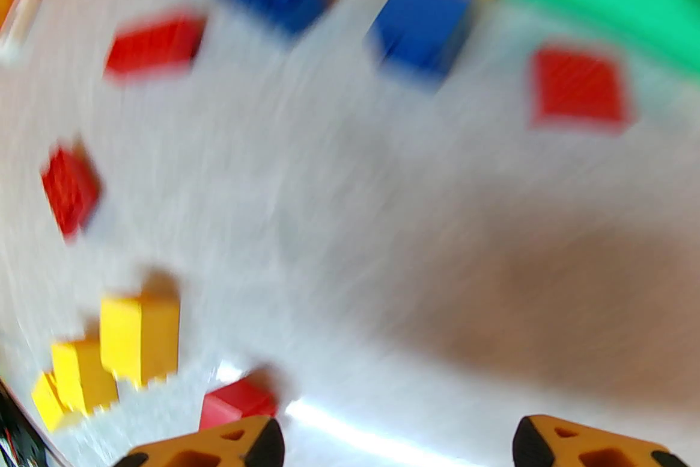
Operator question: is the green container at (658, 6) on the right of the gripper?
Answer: yes
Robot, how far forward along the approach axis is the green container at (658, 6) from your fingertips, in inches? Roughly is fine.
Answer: Something like 4 in.
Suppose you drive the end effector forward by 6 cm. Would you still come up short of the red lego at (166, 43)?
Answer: yes
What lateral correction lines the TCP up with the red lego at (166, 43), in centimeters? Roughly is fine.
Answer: Around 13 cm to the left.
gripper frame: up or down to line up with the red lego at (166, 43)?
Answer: The gripper should go up.
